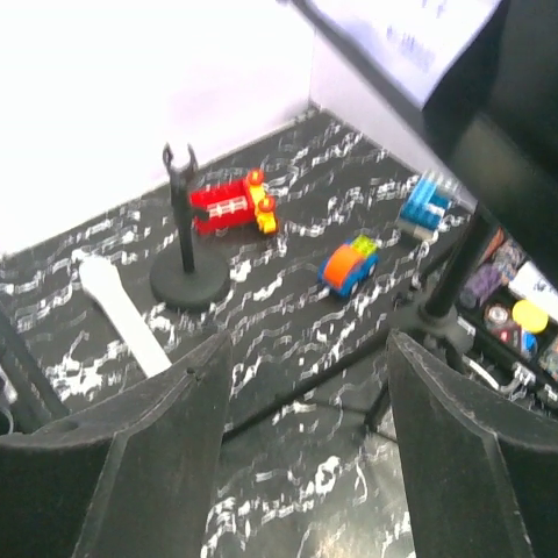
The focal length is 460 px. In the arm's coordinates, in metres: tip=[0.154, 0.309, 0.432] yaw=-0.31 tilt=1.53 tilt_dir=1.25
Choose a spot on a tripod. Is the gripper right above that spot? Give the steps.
Tripod: pixel (430, 314)
Spot straight below the gripper: (278, 549)
Gap right in the image ≈ 0.105 m
Gap up in the image ≈ 0.121 m
Image right, in the arm's axes = (cos(yaw), sin(yaw)) = (cos(-0.31), sin(-0.31)) = (0.952, -0.305)
Image up, in the arm's axes = (-sin(yaw), cos(yaw)) = (0.305, 0.952)
Move = gap right × image right + gap up × image up = 0.105 × (0.952, -0.305) + 0.121 × (0.305, 0.952) = (0.137, 0.083) m
Goal = tip + move = (0.154, 0.309) + (0.137, 0.083) = (0.291, 0.392) m
Distance to move = √(0.137² + 0.083²) = 0.160 m
Lined up (within 0.02 m)? 0.160 ≥ 0.02, so no
